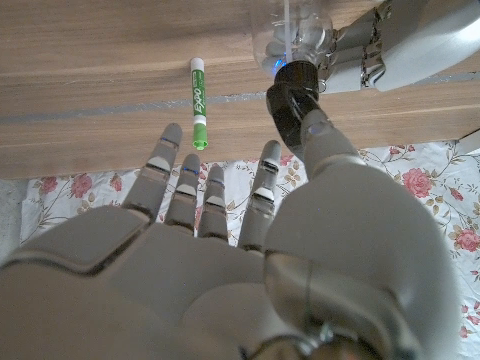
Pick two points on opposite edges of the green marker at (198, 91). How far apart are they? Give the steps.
Real size ~ 12.2 cm
Opposite edges: (198, 58), (200, 150)
Apparent size = sqrt((200 - 198)**2 + (150 - 58)**2) = 92 px
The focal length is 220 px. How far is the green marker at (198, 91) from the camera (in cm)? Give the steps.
Depth = focal length * real size / apparent size = 220 * 12.2 / 92 = 29.2 cm
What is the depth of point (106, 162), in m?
0.566
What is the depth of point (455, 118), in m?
0.535
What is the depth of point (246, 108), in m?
0.415
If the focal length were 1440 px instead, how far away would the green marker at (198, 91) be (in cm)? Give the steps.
Depth = focal length * real size / apparent size = 1440 * 12.2 / 92 = 191.0 cm
